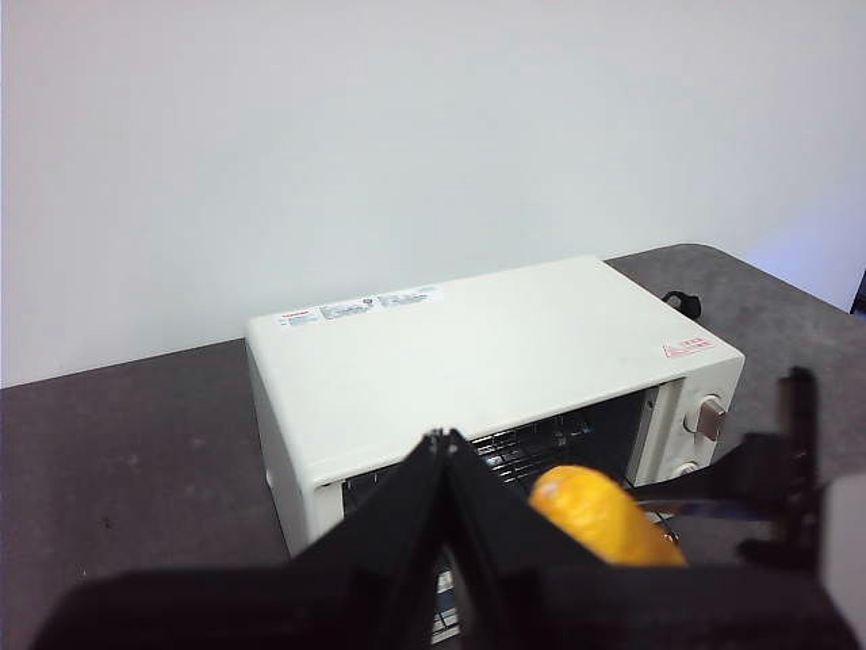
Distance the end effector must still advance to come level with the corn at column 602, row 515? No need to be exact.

5 inches

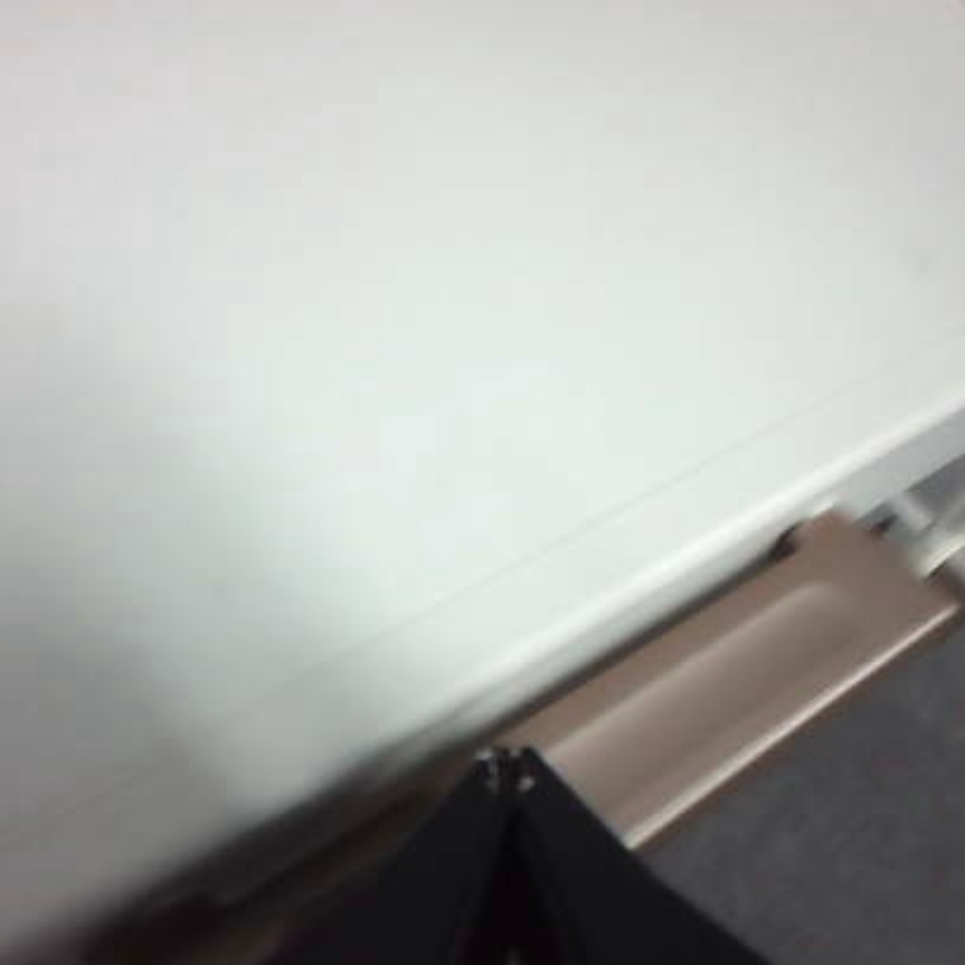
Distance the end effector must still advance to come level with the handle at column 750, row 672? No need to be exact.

2 inches

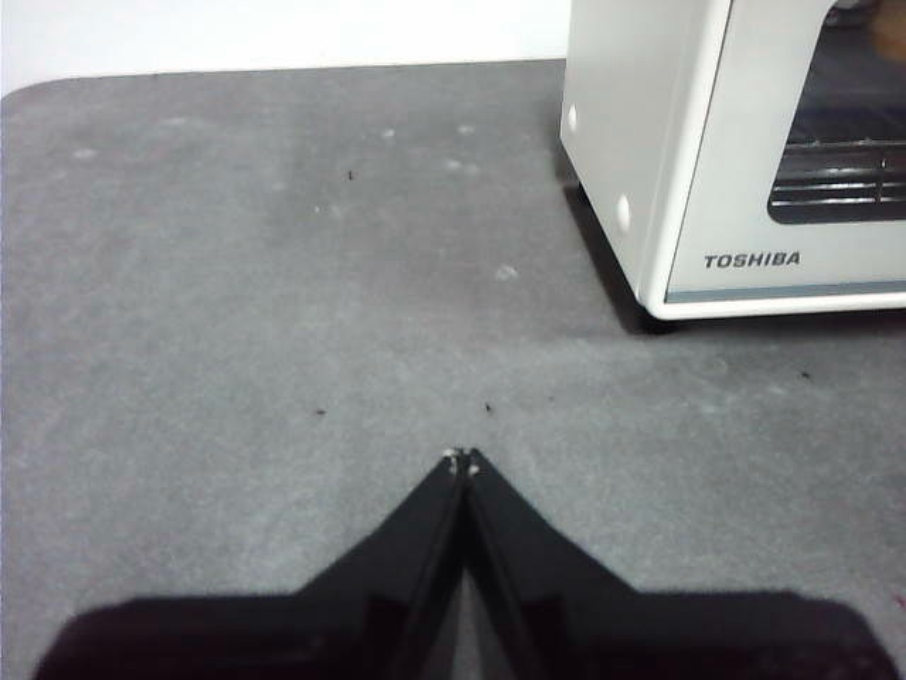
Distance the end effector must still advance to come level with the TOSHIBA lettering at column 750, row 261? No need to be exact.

6 inches

